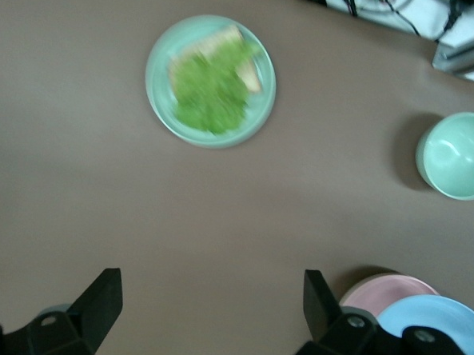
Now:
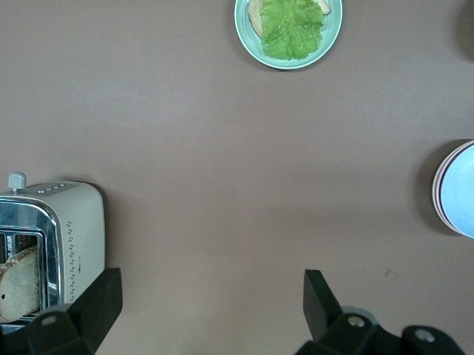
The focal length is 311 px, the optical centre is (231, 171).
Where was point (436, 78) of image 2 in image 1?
[364, 194]
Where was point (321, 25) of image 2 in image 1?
[245, 103]
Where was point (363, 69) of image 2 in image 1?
[285, 163]
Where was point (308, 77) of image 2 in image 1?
[222, 156]
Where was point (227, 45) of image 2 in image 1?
[135, 95]
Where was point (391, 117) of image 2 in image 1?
[305, 224]
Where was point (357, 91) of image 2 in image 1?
[274, 186]
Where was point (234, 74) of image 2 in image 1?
[136, 131]
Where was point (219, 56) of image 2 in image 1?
[123, 106]
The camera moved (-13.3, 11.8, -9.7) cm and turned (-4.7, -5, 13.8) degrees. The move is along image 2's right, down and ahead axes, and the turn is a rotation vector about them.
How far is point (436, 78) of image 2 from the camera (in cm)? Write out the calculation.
In image 1: (364, 194)
Lens distortion: small
With the camera's turn undone = (364, 194) rotated by (4.7, 5, -13.8) degrees = (396, 132)
Shift in y = 132 - 78 = 54 px
Pixels from centre = 132 - 171 = -39 px
Depth = (focal length * move down - pixels from centre * move ahead) / shift = (311 * 11.8 - (-39) * (-9.7)) / 54 = (3669.8 - 378.3) / 54 = 3291.5 / 54 = 61.0 cm
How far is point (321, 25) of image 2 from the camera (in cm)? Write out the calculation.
In image 1: (245, 103)
Lens distortion: small
With the camera's turn undone = (245, 103) rotated by (4.7, 5, -13.8) degrees = (252, 71)
Shift in x = 252 - 321 = -69 px
Pixels from centre = 252 - 231 = 21 px
Depth = (focal length * move right - pixels from centre * move ahead) / shift = (311 * (-13.3) - 21 * (-9.7)) / (-69) = (-4136.3 - (-203.7)) / (-69) = -3932.6 / (-69) = 57.0 cm
